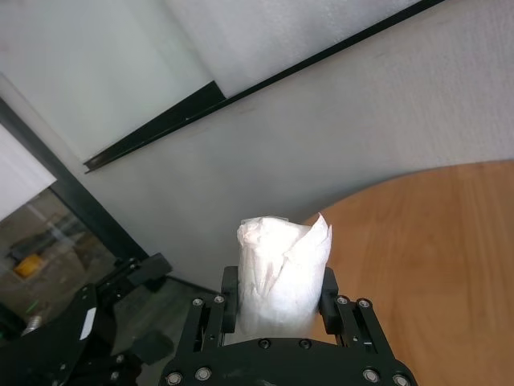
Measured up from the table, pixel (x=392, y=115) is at 11 cm.
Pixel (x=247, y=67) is 28 cm above the table.
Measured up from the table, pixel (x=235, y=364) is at 24 cm.
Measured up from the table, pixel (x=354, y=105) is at 14 cm.
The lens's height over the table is 32 cm.
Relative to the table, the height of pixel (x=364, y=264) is 0 cm.
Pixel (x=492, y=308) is 0 cm above the table.
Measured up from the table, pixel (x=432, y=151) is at 3 cm.
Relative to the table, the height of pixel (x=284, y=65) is 26 cm.
